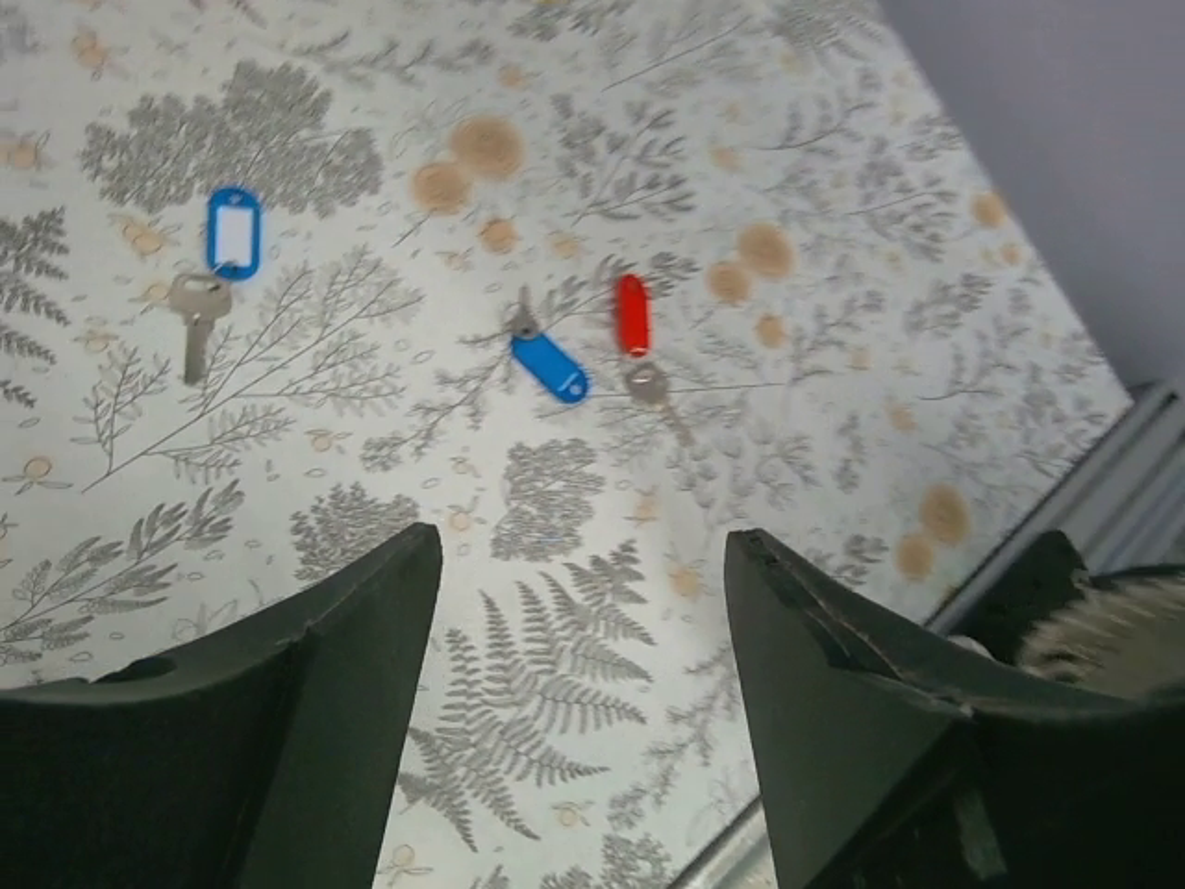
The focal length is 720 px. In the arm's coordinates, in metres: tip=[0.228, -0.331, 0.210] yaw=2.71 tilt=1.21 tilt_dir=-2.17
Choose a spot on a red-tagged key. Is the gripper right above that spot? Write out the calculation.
Red-tagged key: at (632, 291)
Where the gripper would land: (410, 615)
Error right in the image ≈ 0.106 m
Error up in the image ≈ 0.179 m
Image right, in the arm's axes = (cos(yaw), sin(yaw)) = (cos(2.71), sin(2.71)) = (-0.908, 0.418)
Image up, in the arm's axes = (-sin(yaw), cos(yaw)) = (-0.418, -0.908)
Move = error right × image right + error up × image up = 0.106 × (-0.908, 0.418) + 0.179 × (-0.418, -0.908) = (-0.171, -0.118) m
Target = tip + move = (0.228, -0.331) + (-0.171, -0.118) = (0.057, -0.449) m
Length of the move = √((-0.171)² + (-0.118)²) = 0.208 m
Lined up (within 0.02 m)? 0.208 ≥ 0.02, so no
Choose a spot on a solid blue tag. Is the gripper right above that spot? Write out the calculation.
Solid blue tag: at (537, 352)
Where the gripper would land: (410, 615)
Error right in the image ≈ 0.054 m
Error up in the image ≈ 0.135 m
Image right, in the arm's axes = (cos(yaw), sin(yaw)) = (cos(2.71), sin(2.71)) = (-0.908, 0.418)
Image up, in the arm's axes = (-sin(yaw), cos(yaw)) = (-0.418, -0.908)
Move = error right × image right + error up × image up = 0.054 × (-0.908, 0.418) + 0.135 × (-0.418, -0.908) = (-0.105, -0.100) m
Target = tip + move = (0.228, -0.331) + (-0.105, -0.100) = (0.123, -0.431) m
Length of the move = √((-0.105)² + (-0.100)²) = 0.145 m
Lined up (within 0.02 m)? 0.145 ≥ 0.02, so no
